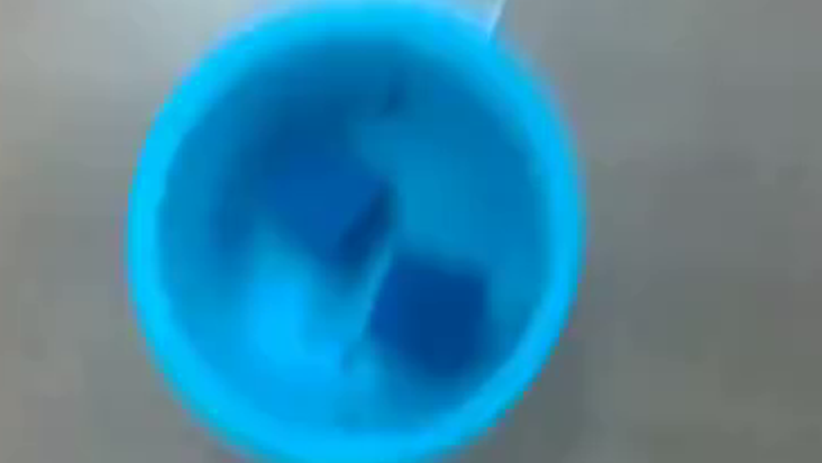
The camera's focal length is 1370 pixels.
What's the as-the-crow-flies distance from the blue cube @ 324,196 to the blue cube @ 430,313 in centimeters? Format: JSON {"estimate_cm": 4.2}
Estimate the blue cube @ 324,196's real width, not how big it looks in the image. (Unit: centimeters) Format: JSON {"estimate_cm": 3.5}
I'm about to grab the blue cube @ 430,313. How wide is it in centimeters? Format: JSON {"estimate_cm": 2.9}
